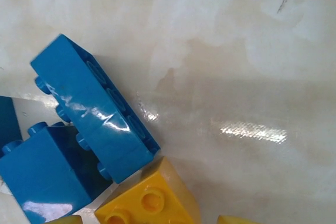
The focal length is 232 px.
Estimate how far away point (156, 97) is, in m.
0.122
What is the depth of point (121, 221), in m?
0.087
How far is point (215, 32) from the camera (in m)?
0.115
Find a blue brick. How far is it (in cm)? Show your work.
Position in the image: (97, 122)
Opposite edges: (47, 48), (141, 167)
Apparent span = √((141 - 47)² + (167 - 48)²) = 152 px
Real span ≈ 6.3 cm
Distance from the camera = focal length · real span / apparent span = 232 · 6.3 / 152 = 9.6 cm
